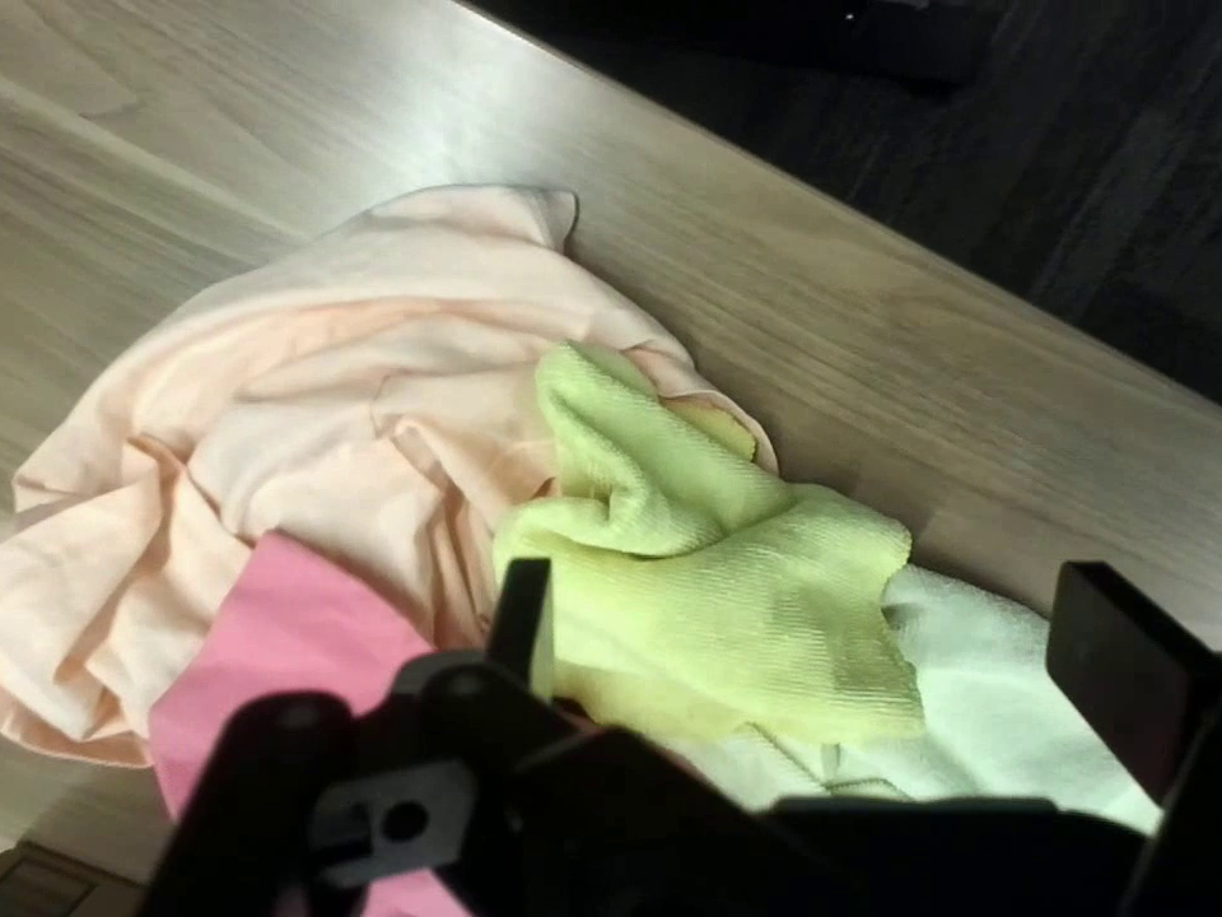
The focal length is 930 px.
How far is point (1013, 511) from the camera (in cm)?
38.1
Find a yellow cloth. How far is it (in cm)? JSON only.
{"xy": [723, 564], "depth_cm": 31.5}
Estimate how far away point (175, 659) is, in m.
0.36
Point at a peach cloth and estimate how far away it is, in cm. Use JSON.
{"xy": [316, 412], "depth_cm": 33.3}
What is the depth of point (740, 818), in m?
0.09
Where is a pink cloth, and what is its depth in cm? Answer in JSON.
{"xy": [311, 634], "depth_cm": 34.8}
